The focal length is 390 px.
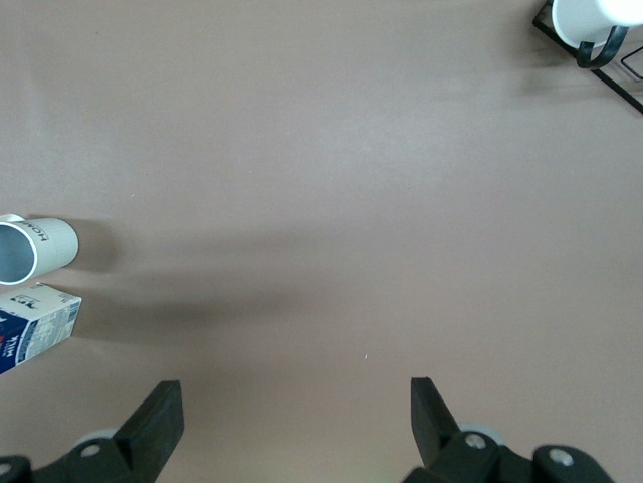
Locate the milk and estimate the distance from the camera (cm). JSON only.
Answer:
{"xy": [35, 324], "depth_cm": 52.8}

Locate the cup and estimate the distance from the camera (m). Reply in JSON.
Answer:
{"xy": [30, 251], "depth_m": 0.552}

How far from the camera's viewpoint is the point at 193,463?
2.185ft

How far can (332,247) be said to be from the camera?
599 millimetres

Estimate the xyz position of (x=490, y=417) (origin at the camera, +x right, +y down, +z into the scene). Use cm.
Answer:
(27.8, 28.9, 64.2)

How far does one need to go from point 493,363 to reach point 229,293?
440 mm

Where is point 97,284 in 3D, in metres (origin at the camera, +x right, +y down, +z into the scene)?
(-0.360, 0.066, 0.615)

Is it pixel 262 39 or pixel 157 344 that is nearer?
pixel 262 39

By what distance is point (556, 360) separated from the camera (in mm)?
624

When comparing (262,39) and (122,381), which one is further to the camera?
(122,381)

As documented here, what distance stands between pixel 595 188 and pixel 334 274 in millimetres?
413

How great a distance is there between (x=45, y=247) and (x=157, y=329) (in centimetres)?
20.0

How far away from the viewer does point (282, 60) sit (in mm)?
554

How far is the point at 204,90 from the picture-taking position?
0.56m

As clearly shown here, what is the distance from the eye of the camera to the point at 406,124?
0.57 meters

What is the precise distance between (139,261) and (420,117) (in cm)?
48.1

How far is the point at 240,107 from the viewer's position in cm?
56.6

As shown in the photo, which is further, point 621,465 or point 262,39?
point 621,465

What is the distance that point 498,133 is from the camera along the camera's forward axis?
566mm
